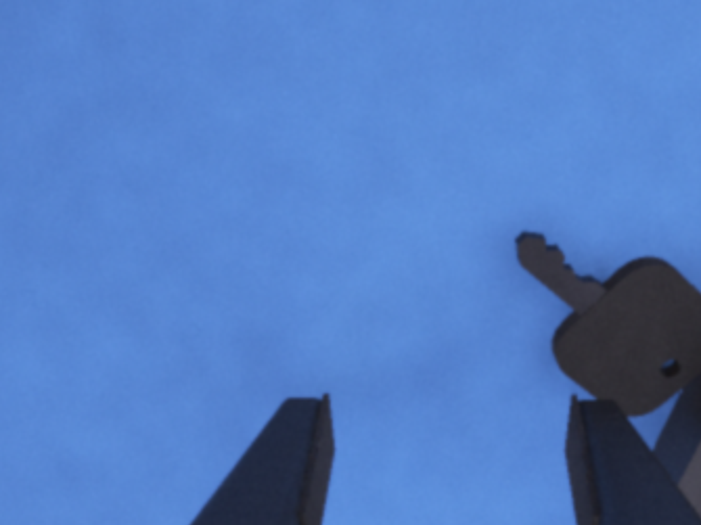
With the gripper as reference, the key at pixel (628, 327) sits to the right.
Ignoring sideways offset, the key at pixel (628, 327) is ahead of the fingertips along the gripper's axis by 12 millimeters.
